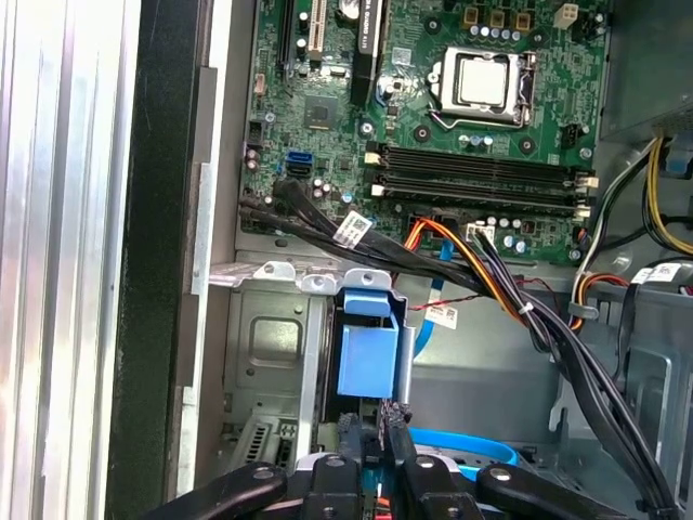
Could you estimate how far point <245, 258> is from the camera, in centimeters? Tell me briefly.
30.6 cm, roughly.
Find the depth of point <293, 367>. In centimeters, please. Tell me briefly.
Around 31.3 cm.
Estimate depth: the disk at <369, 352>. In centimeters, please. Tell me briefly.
Roughly 15.9 cm.
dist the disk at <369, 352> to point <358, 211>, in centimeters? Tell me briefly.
They're about 15.2 cm apart.
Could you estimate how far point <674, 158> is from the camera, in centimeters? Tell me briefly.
Roughly 31.5 cm from the viewpoint.
